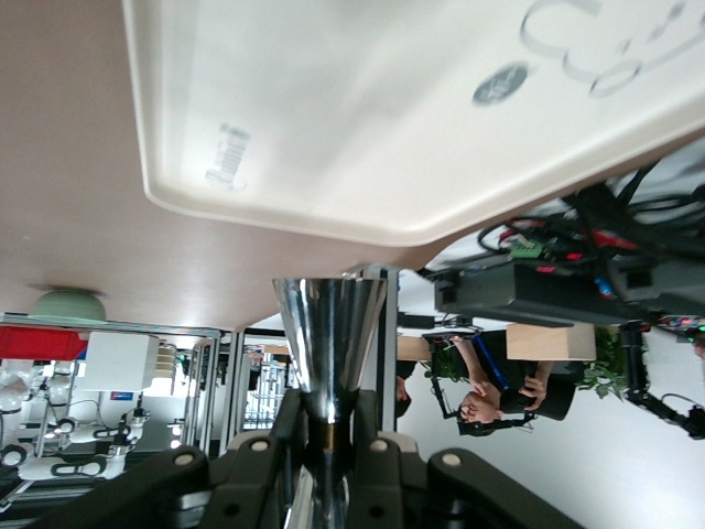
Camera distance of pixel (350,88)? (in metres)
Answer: 0.186 metres
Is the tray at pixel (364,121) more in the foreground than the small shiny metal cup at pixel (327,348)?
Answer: no
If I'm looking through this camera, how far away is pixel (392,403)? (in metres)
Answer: 0.479 metres
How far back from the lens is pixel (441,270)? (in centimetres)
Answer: 51.1 centimetres
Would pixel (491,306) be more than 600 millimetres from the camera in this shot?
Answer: no
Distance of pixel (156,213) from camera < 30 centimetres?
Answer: no
